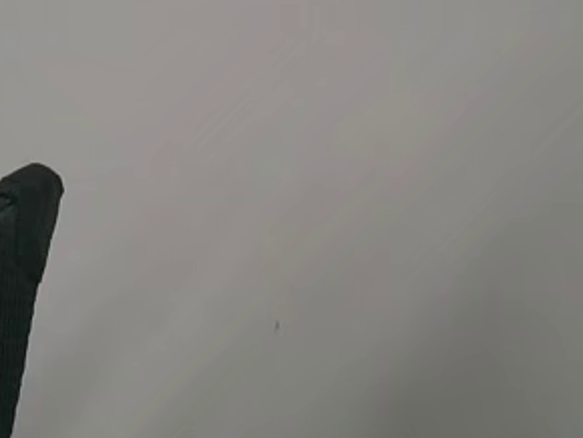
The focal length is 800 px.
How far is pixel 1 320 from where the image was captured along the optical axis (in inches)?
3.32

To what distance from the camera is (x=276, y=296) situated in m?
0.168

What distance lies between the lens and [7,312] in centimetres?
8.6

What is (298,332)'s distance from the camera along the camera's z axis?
161mm
